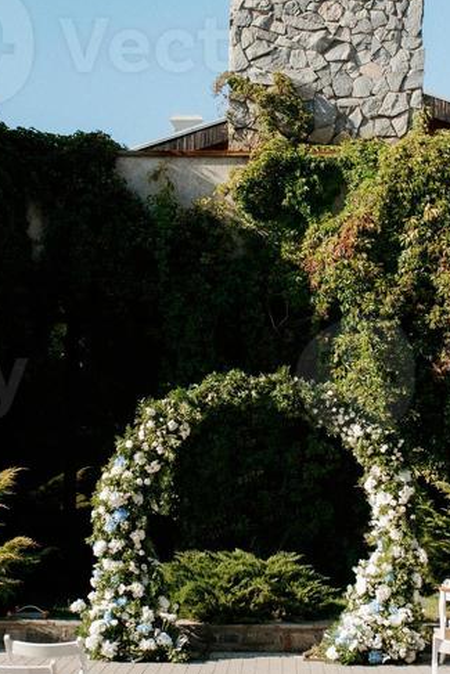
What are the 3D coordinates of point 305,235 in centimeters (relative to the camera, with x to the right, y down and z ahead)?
(110, -139, 1837)

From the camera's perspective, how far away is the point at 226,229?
18.4 meters

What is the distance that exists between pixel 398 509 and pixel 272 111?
22.3 ft

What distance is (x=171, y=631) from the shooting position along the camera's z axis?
14.3 metres

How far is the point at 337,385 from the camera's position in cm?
1759

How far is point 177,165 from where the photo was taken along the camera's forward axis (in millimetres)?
18817

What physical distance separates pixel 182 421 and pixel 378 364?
3.32 m

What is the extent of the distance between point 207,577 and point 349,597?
68.8 inches

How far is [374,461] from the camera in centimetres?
1525

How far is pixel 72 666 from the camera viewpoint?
13903 mm

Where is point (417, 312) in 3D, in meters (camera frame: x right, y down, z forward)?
(2.53, -0.33, 17.55)

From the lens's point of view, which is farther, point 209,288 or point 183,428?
point 209,288

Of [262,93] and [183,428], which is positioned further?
[262,93]

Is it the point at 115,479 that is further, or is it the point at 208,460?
the point at 208,460

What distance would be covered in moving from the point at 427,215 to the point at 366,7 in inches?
157

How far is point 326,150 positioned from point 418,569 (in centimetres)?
665

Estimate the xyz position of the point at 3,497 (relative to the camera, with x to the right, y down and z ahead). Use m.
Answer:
(-3.07, 2.23, 18.43)

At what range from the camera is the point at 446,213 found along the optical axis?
17444 millimetres

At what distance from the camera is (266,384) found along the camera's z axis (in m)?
15.4

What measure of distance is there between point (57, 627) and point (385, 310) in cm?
588

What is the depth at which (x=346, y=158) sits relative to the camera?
18.5 meters
